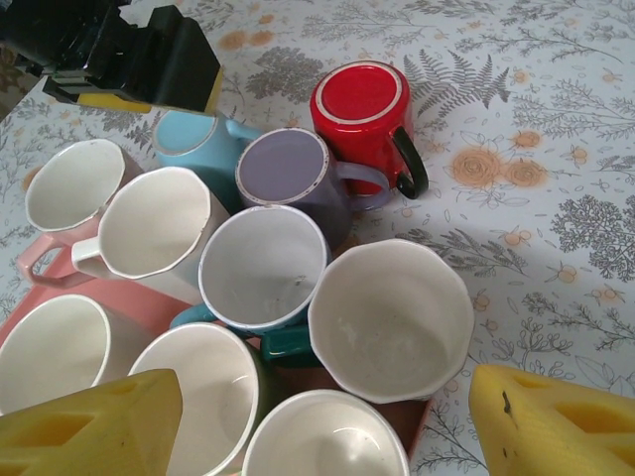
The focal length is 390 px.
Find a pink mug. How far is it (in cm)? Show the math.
Pixel: (71, 190)
Endpoints: (37, 284), (103, 140)
Apparent span = sqrt((103 - 37)^2 + (284 - 140)^2) = 158 px
True span ≈ 12.1 cm
Depth = focal length * true span / apparent span = 390 * 12.1 / 158 = 29.9 cm
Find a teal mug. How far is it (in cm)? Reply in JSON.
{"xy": [205, 144], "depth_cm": 29.7}
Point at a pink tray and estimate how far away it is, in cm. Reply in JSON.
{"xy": [153, 309], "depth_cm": 35.2}
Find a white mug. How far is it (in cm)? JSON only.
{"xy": [157, 223], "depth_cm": 29.7}
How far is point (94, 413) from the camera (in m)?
0.069
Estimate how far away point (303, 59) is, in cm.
47.3
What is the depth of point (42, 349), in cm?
25.7
